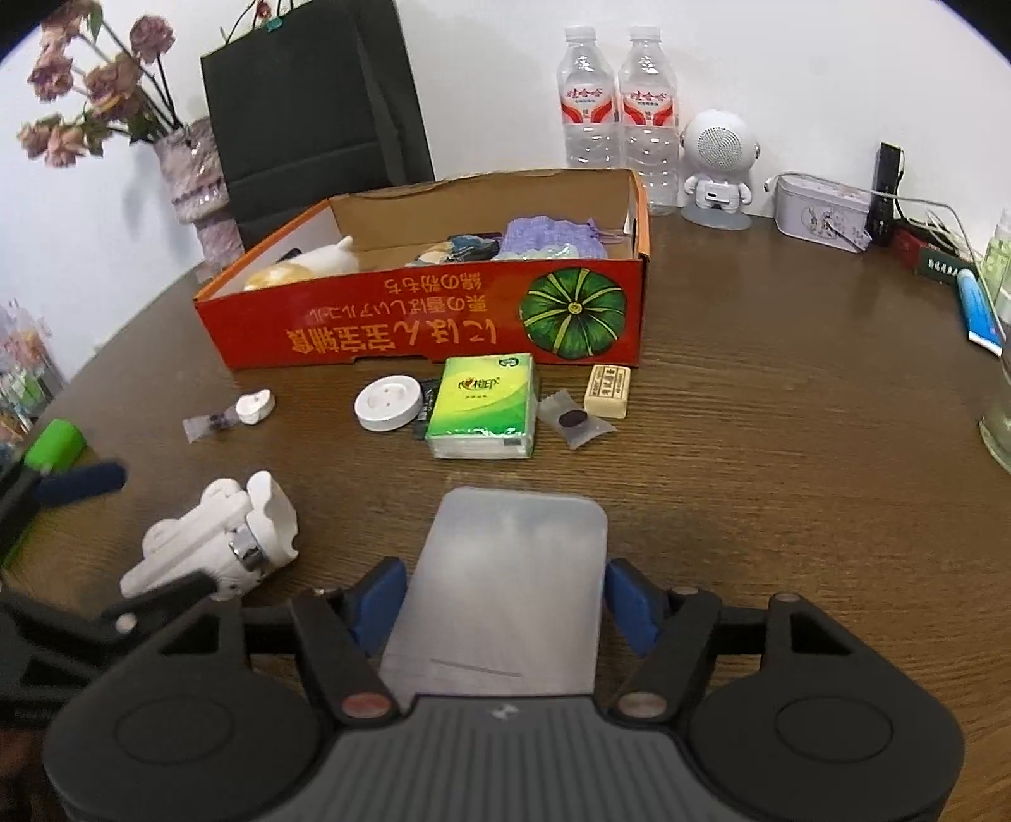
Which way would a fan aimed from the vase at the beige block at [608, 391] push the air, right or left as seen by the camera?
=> right
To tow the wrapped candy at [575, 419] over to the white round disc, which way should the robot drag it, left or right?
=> left
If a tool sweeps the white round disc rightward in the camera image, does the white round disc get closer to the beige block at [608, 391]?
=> yes
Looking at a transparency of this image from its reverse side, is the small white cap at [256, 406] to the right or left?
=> right
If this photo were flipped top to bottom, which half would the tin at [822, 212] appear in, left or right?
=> right
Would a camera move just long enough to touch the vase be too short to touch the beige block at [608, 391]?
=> no
